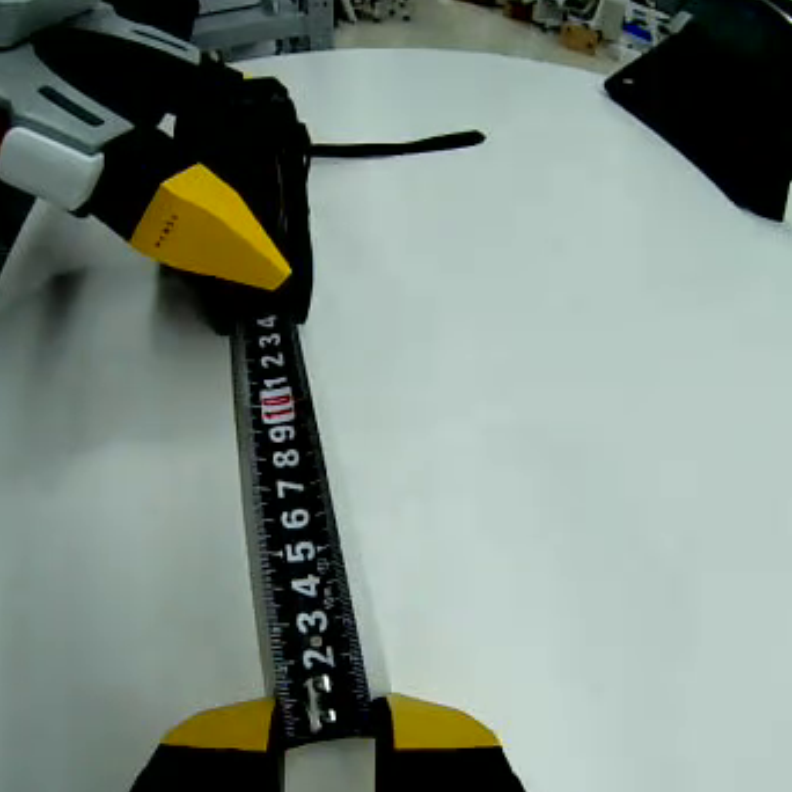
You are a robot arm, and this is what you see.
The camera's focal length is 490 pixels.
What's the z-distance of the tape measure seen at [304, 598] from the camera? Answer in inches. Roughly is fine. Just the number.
5

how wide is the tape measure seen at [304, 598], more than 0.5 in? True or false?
true

